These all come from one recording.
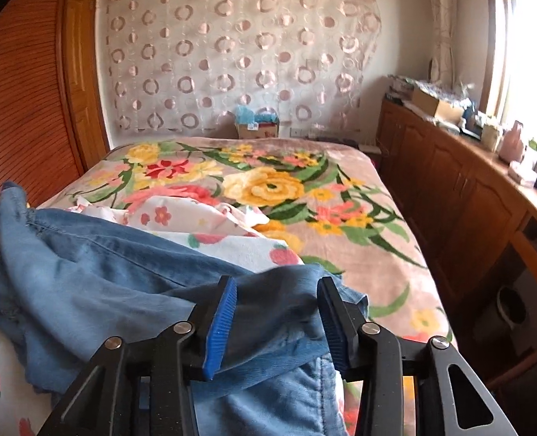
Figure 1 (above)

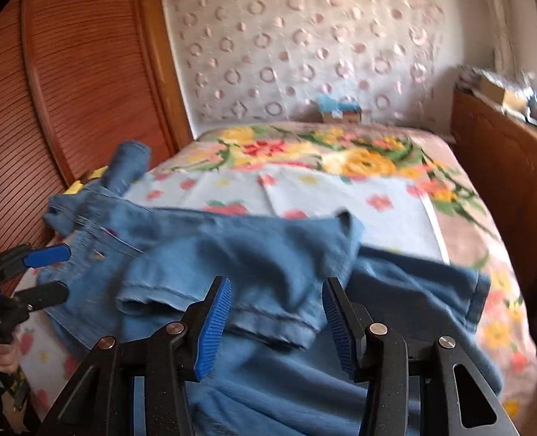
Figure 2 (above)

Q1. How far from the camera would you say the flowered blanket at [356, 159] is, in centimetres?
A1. Approximately 98.4 centimeters.

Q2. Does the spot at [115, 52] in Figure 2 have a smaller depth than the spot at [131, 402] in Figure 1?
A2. No.

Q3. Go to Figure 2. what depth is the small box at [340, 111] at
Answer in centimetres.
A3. Approximately 166.5 centimeters.

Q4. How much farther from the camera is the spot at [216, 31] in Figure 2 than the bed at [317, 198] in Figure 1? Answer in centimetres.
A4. 81.9 centimeters.

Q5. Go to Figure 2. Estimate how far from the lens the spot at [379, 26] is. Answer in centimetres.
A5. Approximately 128.1 centimeters.

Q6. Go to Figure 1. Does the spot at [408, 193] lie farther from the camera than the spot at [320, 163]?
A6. Yes.

